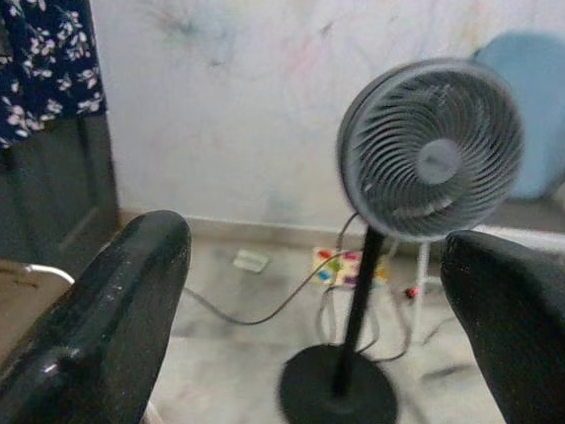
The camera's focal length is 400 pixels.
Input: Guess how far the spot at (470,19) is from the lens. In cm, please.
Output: 109.5
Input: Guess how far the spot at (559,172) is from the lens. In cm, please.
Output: 109.9
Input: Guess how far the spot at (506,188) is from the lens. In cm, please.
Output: 57.9
